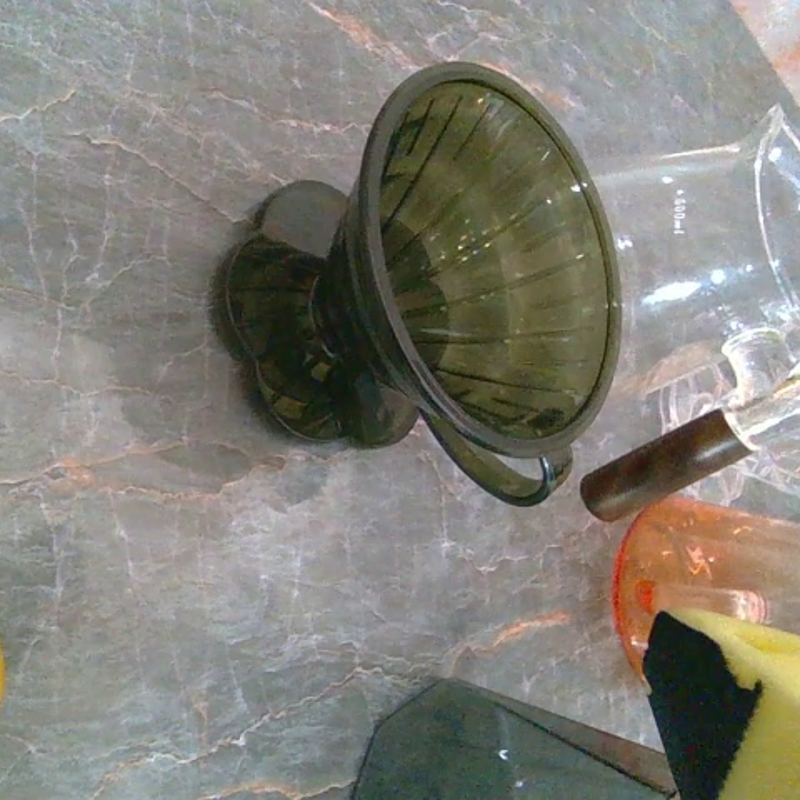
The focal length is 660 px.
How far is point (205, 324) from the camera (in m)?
0.211
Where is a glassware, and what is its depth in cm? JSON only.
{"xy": [720, 250], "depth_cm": 37.6}
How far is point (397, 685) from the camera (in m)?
0.241
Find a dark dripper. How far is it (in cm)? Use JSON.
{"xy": [487, 250], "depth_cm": 21.7}
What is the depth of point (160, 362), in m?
0.200
